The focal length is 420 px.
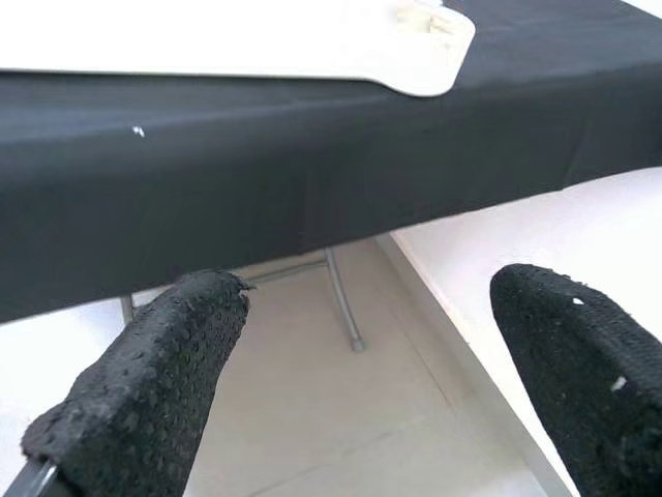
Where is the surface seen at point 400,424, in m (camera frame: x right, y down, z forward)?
(0.133, 0.336, 0.826)

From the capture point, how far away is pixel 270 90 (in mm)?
225

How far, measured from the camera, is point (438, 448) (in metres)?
0.811

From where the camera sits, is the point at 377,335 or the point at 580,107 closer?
the point at 580,107

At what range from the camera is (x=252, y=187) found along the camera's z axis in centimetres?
22.6

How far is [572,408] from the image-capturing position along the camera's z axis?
0.070 metres

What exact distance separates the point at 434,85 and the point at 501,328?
184mm

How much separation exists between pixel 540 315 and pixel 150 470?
7.2cm

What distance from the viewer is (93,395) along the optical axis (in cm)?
5.6

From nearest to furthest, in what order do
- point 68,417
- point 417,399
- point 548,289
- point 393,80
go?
point 68,417 → point 548,289 → point 393,80 → point 417,399

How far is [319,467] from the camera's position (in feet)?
2.534

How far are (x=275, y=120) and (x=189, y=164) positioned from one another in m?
0.048

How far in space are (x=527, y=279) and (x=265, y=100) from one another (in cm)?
17.3

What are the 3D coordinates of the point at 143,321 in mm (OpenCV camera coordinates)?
(-31, 11, 69)

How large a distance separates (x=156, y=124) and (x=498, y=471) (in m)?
0.866

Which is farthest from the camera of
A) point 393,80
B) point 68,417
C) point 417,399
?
point 417,399

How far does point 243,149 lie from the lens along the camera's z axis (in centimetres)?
21.1

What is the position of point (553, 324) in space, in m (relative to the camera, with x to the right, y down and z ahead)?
(0.040, 0.013, 0.076)

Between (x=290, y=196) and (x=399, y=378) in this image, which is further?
(x=399, y=378)

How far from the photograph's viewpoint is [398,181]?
265mm

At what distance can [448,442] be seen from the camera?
818 millimetres

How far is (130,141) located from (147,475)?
0.553 feet

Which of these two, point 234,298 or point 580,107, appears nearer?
point 234,298
